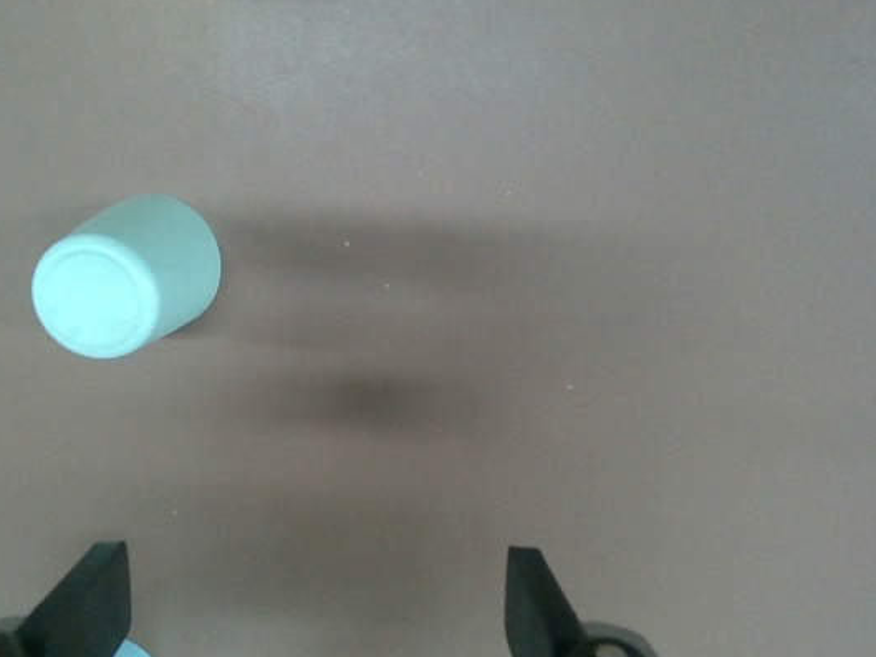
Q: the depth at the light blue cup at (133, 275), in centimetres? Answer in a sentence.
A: The light blue cup at (133, 275) has a depth from the camera of 27.2 centimetres.
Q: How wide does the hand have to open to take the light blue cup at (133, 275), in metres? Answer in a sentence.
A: Width-wise, the light blue cup at (133, 275) comes in at 0.064 metres.
